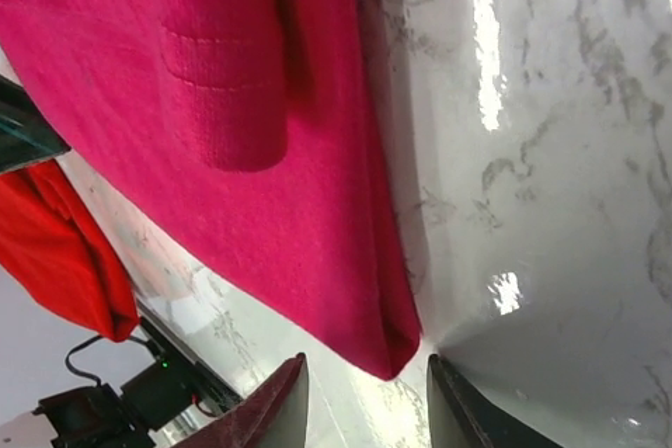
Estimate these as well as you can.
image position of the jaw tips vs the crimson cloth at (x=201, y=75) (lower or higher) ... Lower.
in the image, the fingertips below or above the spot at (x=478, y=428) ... Above.
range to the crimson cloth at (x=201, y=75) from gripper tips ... 89 millimeters.
